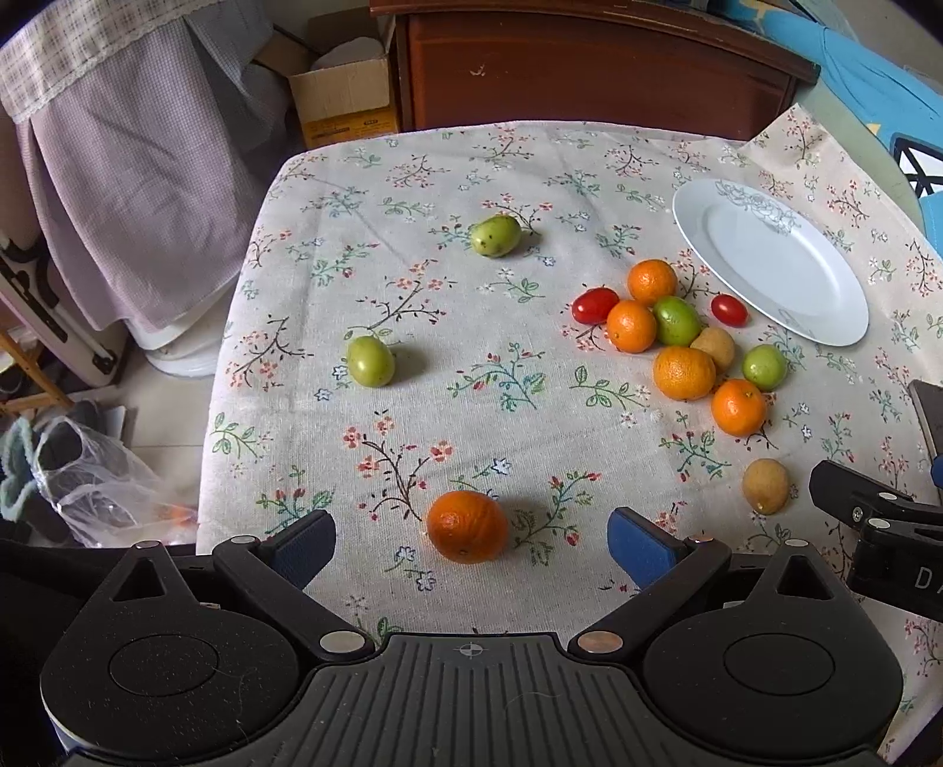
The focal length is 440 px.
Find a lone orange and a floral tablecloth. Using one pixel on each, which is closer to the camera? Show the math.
Lone orange: at (467, 527), depth ≈ 16.7 cm
Floral tablecloth: at (471, 376), depth ≈ 23.2 cm
Comparison: 16.7 < 23.2
Closer to the camera: lone orange
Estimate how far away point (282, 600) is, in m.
0.071
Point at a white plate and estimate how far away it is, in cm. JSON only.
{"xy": [826, 306], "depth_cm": 27.1}
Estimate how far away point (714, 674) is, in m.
0.048
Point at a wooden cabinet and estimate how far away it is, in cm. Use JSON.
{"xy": [589, 65], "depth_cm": 32.4}
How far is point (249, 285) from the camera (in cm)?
27.0
